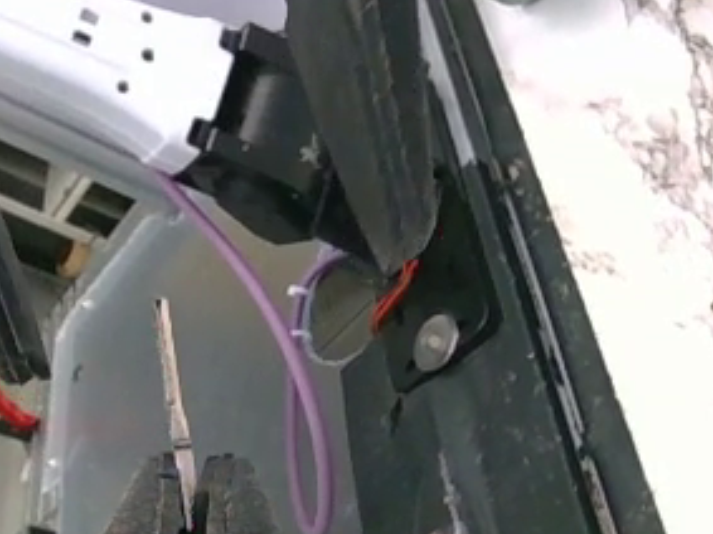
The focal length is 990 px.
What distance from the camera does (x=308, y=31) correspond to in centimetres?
15.0

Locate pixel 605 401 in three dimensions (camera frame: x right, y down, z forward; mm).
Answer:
(101, 55, 412)

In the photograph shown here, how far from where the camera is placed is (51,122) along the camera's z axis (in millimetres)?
455

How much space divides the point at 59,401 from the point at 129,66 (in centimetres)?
57.2

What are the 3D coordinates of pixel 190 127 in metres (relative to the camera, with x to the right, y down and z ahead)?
(-0.075, -0.062, 0.444)

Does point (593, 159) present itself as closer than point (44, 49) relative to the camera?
No

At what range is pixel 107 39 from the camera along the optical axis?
17.07 inches

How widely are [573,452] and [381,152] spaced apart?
30.6 centimetres

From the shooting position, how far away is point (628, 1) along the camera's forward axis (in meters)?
0.493

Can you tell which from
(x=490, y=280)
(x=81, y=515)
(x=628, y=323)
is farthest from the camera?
(x=81, y=515)

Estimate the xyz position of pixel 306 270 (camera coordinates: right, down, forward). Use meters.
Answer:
(-0.033, 0.003, 0.637)

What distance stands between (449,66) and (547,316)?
0.197m

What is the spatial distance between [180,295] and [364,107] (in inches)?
26.59

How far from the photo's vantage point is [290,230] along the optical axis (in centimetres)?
49.5

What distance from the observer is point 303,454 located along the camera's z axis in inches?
22.09

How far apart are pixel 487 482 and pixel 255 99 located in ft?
0.663

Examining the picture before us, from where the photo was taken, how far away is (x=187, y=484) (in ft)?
0.406

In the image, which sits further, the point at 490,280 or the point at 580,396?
the point at 490,280

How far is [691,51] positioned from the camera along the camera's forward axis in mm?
447

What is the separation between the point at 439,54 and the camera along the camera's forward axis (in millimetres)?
611

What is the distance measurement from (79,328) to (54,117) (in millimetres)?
551

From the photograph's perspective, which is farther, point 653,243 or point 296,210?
point 296,210

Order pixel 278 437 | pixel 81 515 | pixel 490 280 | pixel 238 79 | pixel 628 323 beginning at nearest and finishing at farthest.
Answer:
pixel 628 323 → pixel 238 79 → pixel 490 280 → pixel 278 437 → pixel 81 515
